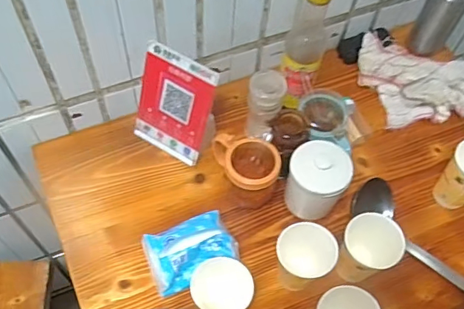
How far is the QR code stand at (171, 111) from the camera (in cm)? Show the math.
Edges: (186, 56), (164, 152)
Actual span ≈ 15.5 cm
Span in the image = √((186 - 164)² + (152 - 56)²) = 98 px
Focal length ≈ 460 px
Depth = focal length × actual span / span in the image = 460 × 15.5 / 98 = 72.8 cm
